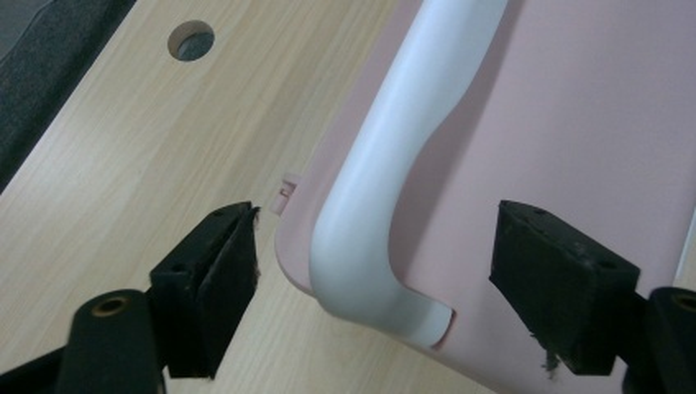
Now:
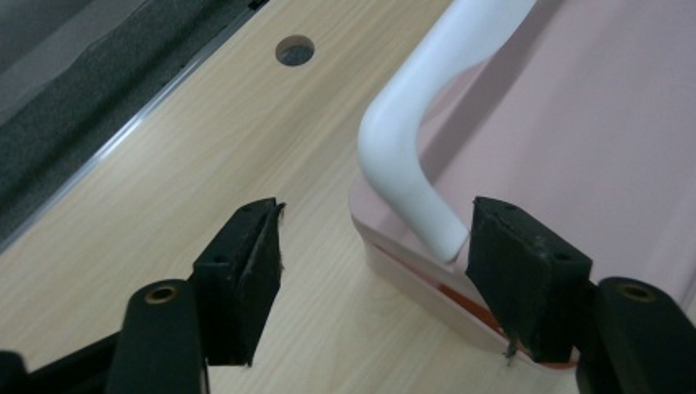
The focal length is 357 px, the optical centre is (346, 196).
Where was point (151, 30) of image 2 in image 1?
[54, 44]
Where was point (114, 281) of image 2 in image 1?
hidden
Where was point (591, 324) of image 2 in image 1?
on the gripper
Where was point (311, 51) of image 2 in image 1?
[210, 38]
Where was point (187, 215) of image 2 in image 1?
[101, 269]
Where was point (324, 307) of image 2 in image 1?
[284, 343]
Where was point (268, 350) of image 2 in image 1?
out of view
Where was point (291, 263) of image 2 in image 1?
hidden
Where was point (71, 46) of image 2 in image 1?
out of view
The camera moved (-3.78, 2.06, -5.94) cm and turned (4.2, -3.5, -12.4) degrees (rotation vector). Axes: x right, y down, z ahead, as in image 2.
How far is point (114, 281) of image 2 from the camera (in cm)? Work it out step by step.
Same point in image 1: hidden, so can't triangulate
Estimated depth ≈ 35.4 cm
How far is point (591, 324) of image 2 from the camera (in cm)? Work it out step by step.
Same point in image 1: it moves with the camera, so can't triangulate
Estimated depth ≈ 6.9 cm
